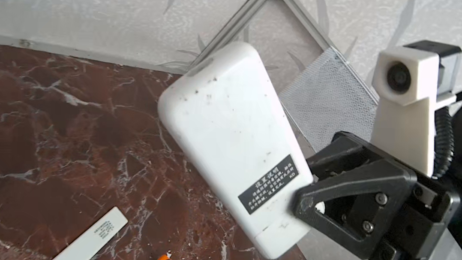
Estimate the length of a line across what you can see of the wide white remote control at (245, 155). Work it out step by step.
Physical size ≈ 5.3 cm
Opposite edges: (207, 183), (289, 124)
Size in the image = √((289 − 207)² + (183 − 124)²) = 101 px
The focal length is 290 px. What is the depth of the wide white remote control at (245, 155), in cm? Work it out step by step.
Depth = focal length × physical size ÷ size in the image = 290 × 5.3 ÷ 101 = 15.2 cm
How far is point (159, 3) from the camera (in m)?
0.65
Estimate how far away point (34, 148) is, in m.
0.40
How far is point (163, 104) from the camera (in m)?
0.13
